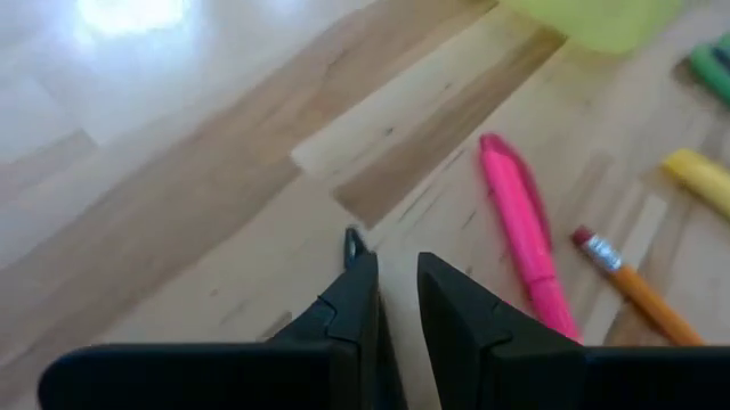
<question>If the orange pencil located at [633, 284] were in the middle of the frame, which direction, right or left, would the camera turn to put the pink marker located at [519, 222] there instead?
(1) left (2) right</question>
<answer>(1)</answer>
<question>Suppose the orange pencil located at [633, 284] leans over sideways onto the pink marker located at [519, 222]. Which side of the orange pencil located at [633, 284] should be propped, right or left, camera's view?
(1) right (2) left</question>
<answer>(2)</answer>
